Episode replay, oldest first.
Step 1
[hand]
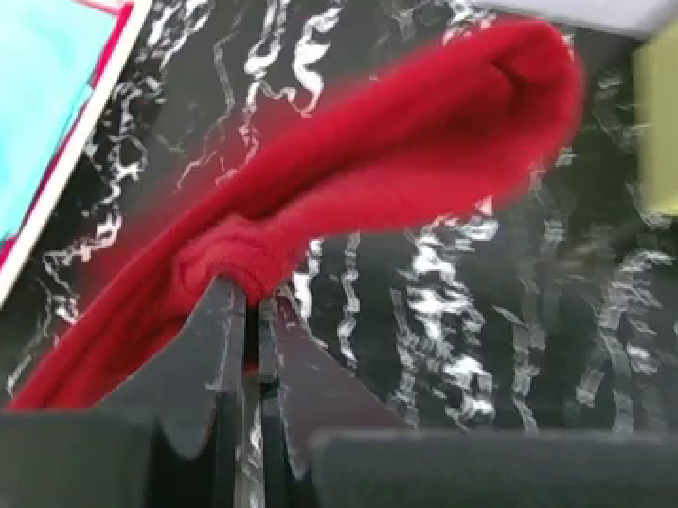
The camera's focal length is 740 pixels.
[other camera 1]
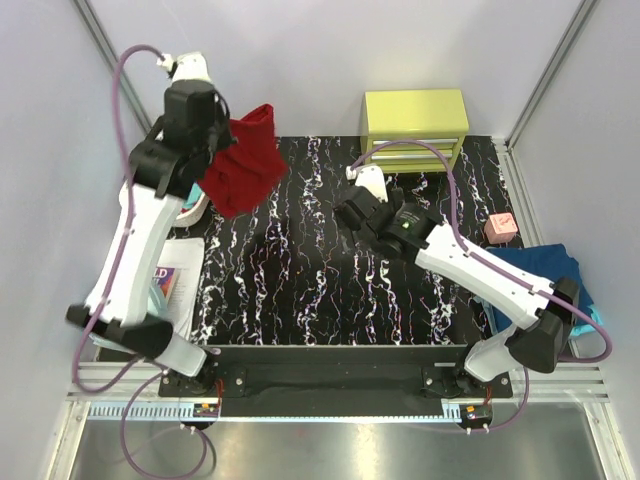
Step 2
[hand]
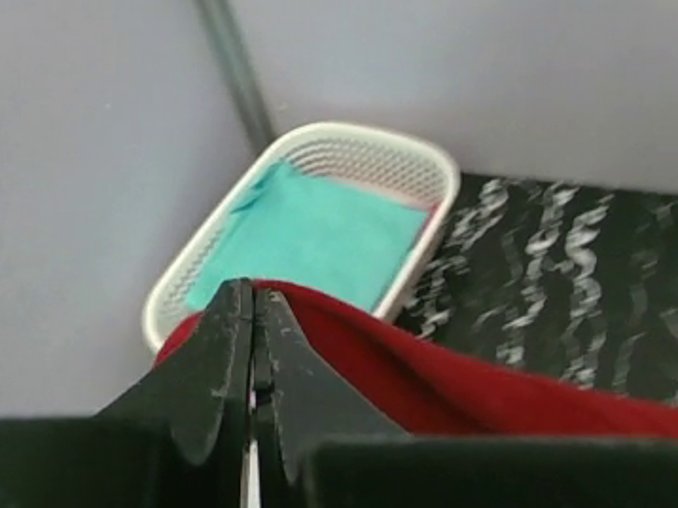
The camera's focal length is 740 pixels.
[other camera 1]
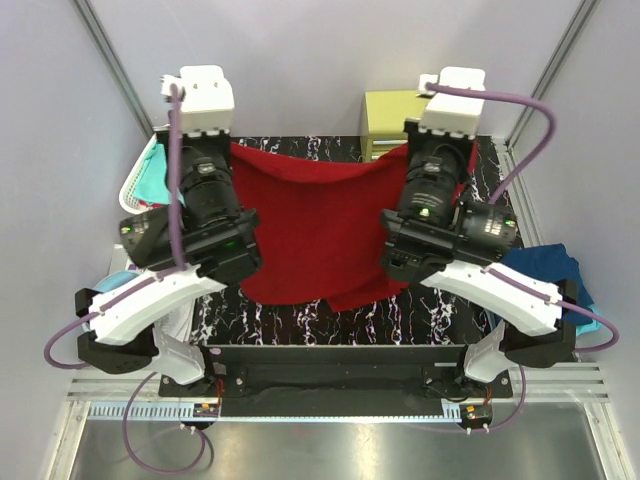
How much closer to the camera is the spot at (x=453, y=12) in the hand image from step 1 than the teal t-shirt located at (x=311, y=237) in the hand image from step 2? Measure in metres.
0.208
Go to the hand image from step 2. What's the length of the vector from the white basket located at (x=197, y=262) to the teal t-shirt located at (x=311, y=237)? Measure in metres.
0.132
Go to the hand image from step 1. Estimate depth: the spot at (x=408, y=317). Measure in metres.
0.567
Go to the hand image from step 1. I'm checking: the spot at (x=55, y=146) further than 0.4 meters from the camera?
yes
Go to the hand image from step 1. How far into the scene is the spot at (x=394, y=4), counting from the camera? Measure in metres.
0.631
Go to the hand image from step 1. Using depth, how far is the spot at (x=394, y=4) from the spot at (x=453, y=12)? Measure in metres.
0.052
